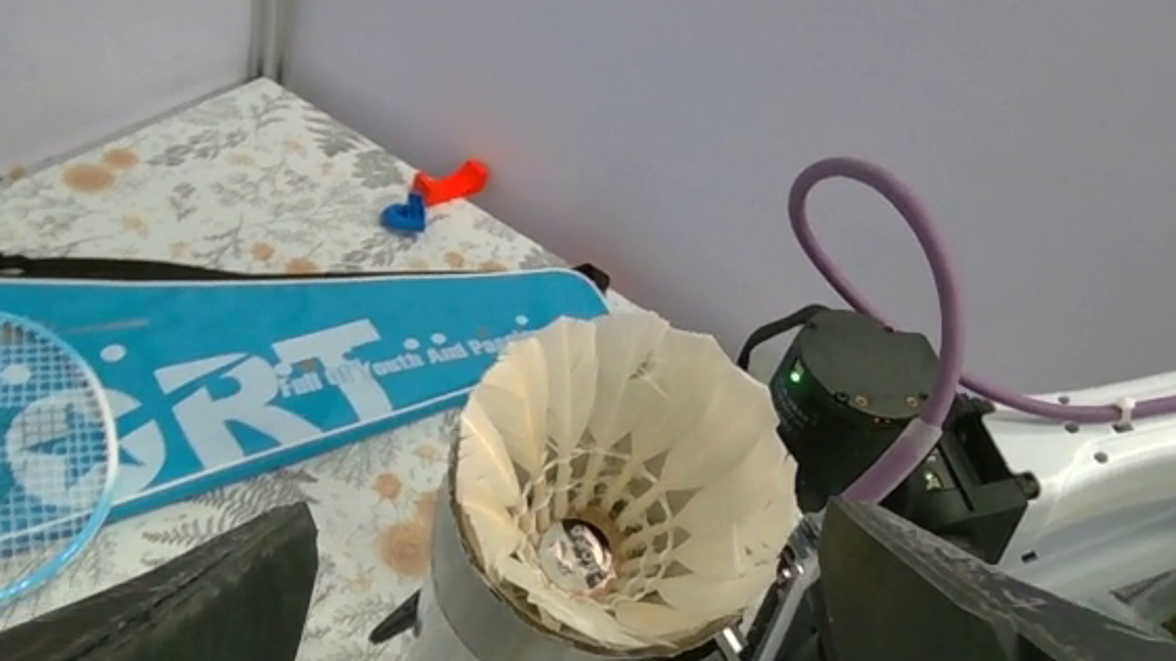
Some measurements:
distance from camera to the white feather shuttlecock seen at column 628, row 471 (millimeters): 189
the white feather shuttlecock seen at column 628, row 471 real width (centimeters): 6.5
